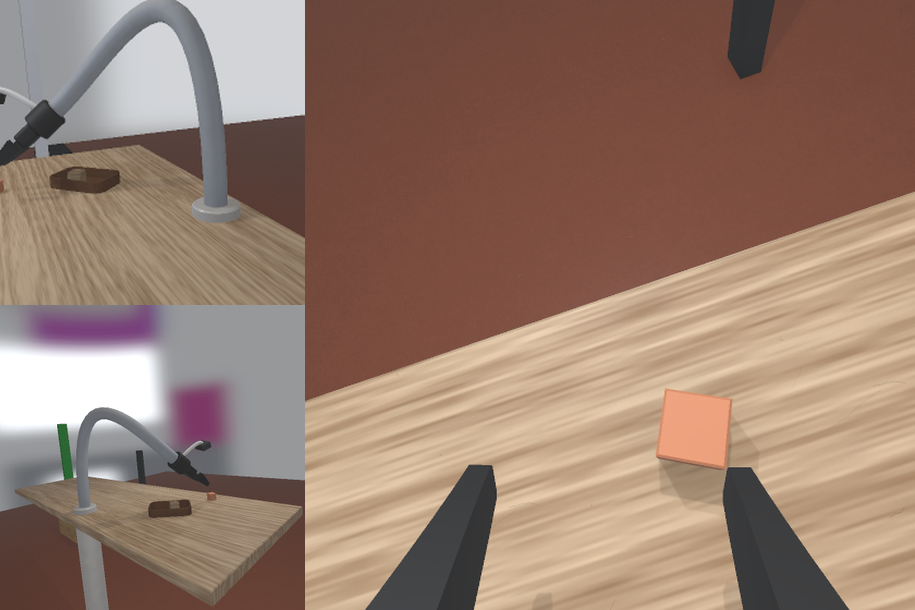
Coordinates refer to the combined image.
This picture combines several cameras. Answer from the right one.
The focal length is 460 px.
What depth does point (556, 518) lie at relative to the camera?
0.19m

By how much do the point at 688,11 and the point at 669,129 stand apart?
45.5 centimetres

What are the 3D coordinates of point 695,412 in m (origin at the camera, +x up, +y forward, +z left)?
(-0.041, 0.175, -0.033)

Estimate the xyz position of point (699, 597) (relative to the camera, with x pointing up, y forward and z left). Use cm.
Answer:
(-11.3, 17.7, -3.5)

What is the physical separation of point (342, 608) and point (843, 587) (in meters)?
0.20

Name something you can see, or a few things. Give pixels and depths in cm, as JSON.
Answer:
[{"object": "block", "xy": [694, 429], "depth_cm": 17.3}]

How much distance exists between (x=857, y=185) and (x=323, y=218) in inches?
57.89

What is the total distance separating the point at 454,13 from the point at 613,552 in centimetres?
185.6

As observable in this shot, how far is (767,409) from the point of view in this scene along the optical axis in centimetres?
19.7

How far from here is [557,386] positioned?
0.701 feet

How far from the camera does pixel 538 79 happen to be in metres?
1.42

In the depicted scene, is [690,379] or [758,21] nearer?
[690,379]

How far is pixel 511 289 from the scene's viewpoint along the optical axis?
1.18 metres

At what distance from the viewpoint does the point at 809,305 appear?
0.21 metres

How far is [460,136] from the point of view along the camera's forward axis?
1.38 meters

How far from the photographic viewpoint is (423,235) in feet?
4.18

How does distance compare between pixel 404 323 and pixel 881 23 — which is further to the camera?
pixel 881 23

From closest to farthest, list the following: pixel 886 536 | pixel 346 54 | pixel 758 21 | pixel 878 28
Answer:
pixel 886 536, pixel 758 21, pixel 878 28, pixel 346 54
